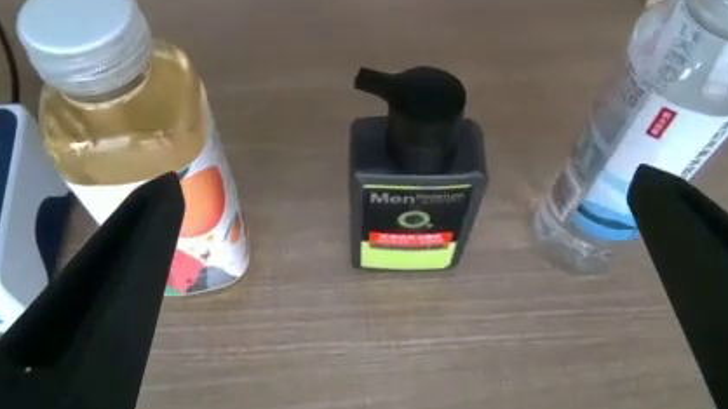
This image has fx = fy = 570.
Question: Could you check if the surface at (457, 13) is closer to the camera than 90 cm?
Answer: yes

Question: From this vantage point, how far off is the surface at (417, 348) in centimeters? Round it.
Answer: It's 31 cm away.

Question: In terms of distance to the camera, which is greater: the surface at (589, 84) or the surface at (660, 150)?
Answer: The more distant is the surface at (589, 84).

Question: Need depth of the surface at (234, 53) from the camera. (Unit: centimeters) Round it.
Answer: Its depth is about 43 cm.

Question: Assess if the surface at (533, 188) is at a larger distance from the camera than the surface at (716, 13).
Answer: yes

Question: What's the length of the vector from the surface at (660, 150) to the surface at (417, 348) in centimeters? Round it.
Answer: Looks like 16 cm.

